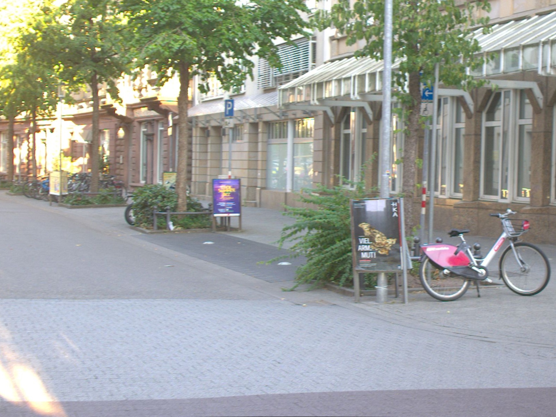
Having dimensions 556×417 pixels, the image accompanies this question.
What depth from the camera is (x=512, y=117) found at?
78.5 feet

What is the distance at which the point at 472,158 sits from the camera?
25.9 metres

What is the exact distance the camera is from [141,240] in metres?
25.9

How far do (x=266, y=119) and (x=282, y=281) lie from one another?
23.7m

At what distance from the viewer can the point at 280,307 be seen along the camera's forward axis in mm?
13931

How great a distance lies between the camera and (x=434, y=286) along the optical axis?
14.3m

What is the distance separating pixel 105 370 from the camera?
8.98 metres

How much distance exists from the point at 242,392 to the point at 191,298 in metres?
6.33

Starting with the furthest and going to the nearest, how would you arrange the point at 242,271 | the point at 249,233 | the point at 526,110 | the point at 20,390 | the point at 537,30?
the point at 249,233
the point at 526,110
the point at 537,30
the point at 242,271
the point at 20,390

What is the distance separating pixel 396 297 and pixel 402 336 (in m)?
2.95

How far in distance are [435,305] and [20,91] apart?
41.9 m

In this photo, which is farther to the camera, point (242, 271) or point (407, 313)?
point (242, 271)

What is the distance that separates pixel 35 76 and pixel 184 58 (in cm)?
2569

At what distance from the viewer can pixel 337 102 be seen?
30240 millimetres

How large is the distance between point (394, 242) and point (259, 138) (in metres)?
27.9

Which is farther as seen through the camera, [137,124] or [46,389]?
[137,124]

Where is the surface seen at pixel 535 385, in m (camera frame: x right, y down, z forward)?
(1.94, 1.32, 8.96)

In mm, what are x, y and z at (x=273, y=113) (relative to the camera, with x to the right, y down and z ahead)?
(-150, -3203, 40268)

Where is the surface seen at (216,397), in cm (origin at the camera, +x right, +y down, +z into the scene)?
(-42, 127, 808)

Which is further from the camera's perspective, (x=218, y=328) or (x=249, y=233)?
(x=249, y=233)

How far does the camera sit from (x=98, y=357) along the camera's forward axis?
977cm

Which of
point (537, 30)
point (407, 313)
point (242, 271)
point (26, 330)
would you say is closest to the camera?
point (26, 330)

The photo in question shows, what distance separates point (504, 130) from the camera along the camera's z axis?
82.4ft
